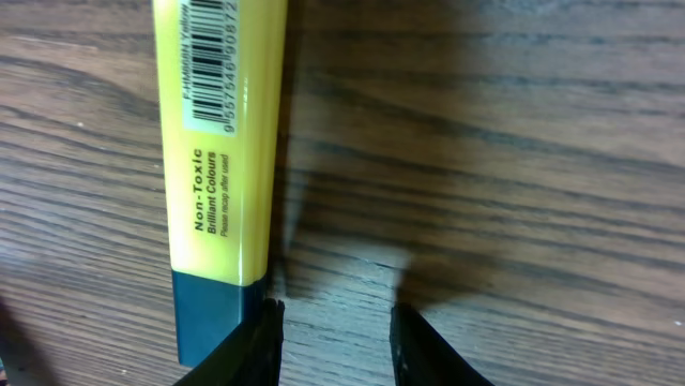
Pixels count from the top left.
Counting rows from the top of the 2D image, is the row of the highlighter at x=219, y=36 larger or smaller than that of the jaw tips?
smaller
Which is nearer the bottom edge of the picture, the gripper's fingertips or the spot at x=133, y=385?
the spot at x=133, y=385
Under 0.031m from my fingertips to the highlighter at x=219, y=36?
no
